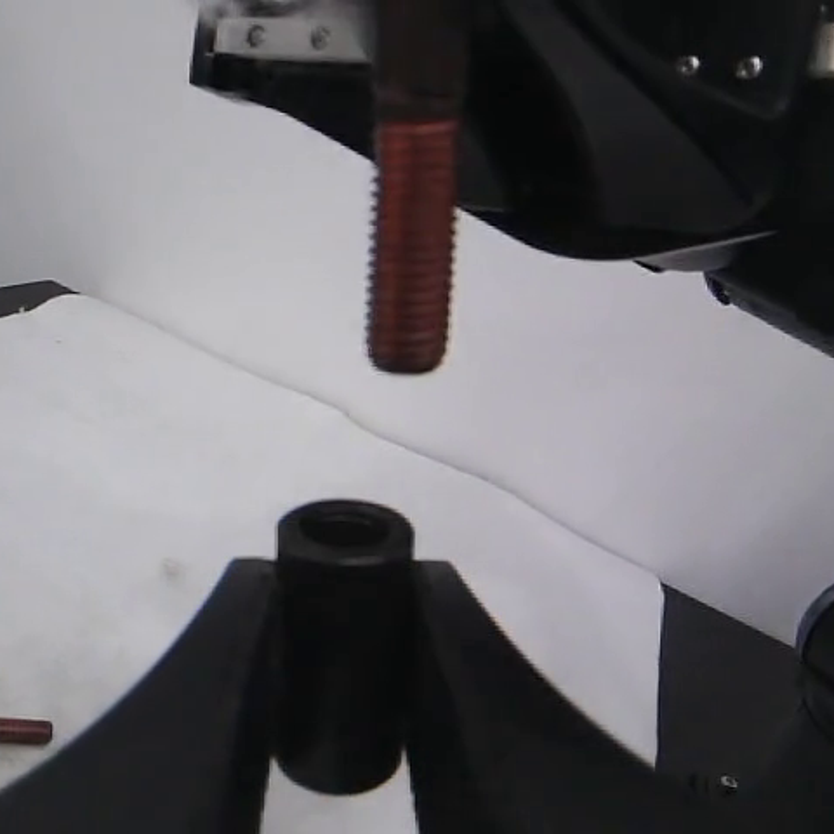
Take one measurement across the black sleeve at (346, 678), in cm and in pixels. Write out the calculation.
Actual size ~ 3.7 cm
Edge pixels: (346, 499), (346, 794)
Apparent size = 794 - 499 = 295 px
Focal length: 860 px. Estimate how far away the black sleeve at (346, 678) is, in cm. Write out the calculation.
Depth = focal length * actual size / apparent size = 860 * 3.7 / 295 = 10.8 cm
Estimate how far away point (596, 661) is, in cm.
56.2
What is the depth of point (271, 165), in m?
0.71
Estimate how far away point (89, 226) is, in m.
0.81
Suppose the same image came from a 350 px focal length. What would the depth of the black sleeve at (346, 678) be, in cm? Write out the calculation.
Depth = focal length * actual size / apparent size = 350 * 3.7 / 295 = 4.4 cm
